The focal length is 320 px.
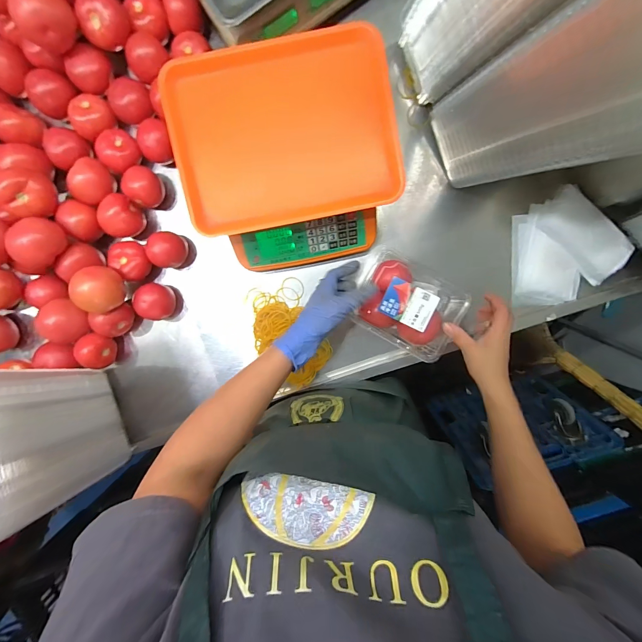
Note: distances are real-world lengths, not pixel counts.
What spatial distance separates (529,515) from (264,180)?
56.4cm

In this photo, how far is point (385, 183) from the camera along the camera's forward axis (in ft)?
1.484

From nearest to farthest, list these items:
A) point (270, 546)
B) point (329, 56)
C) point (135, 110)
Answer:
point (270, 546) → point (329, 56) → point (135, 110)

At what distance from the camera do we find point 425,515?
216 millimetres

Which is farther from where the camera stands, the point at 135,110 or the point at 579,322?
the point at 579,322

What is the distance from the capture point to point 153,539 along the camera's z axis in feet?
0.775

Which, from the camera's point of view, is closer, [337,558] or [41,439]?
[337,558]

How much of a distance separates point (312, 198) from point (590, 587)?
20.77 inches

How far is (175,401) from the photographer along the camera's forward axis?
58.4 cm

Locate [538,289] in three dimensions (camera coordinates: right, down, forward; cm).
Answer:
(37.7, -5.5, 55.9)

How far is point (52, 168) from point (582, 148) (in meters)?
0.726

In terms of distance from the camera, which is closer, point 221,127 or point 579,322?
point 221,127

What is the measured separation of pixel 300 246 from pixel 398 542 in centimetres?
41.4

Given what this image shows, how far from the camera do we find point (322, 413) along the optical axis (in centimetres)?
43.2

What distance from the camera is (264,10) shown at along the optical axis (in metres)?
0.442

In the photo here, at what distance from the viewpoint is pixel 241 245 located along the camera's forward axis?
50.1cm

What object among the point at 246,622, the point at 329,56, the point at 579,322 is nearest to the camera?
the point at 246,622

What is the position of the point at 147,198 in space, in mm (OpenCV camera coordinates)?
(-279, -198, 518)

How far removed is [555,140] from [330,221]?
0.279 m

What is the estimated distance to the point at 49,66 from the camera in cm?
48.5

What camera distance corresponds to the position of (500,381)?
0.441 m

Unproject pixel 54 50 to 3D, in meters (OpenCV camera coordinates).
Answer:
(-0.370, -0.375, 0.446)

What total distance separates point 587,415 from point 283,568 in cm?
108.6
